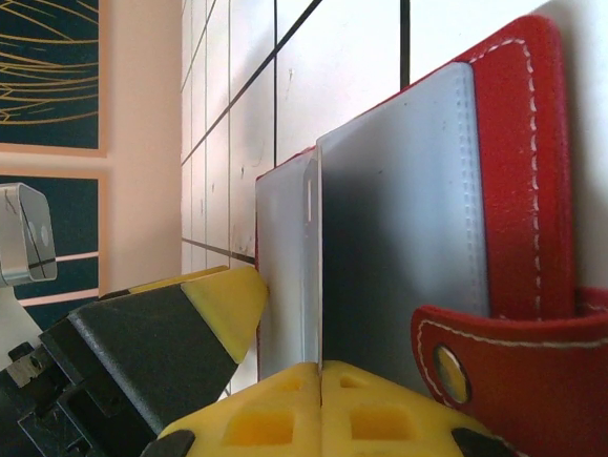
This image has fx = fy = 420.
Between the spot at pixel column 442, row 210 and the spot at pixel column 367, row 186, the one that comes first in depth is the spot at pixel column 442, row 210.
